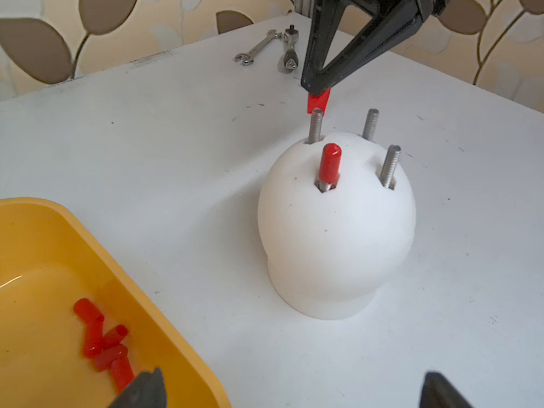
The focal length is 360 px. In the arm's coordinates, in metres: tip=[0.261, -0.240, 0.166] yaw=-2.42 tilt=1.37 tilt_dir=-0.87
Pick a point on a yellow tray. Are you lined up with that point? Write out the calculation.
Yellow tray: at (8, 399)
Going straight down, the gripper lands: below the image
Offset right in the image ≈ -0.161 m
Offset up in the image ≈ 0.054 m
Image right, in the arm's axes = (cos(yaw), sin(yaw)) = (cos(-2.42), sin(-2.42)) = (-0.751, -0.661)
Image up, in the arm's axes = (-sin(yaw), cos(yaw)) = (0.661, -0.751)
Move = offset right * image right + offset up * image up = -0.161 * (-0.751, -0.661) + 0.054 * (0.661, -0.751) = (0.157, 0.066) m
Target = tip + move = (0.261, -0.240) + (0.157, 0.066) = (0.418, -0.174) m
Distance to move = sqrt(0.157^2 + 0.066^2) = 0.170 m
Lined up (within 0.02 m)? 0.170 >= 0.02, so no
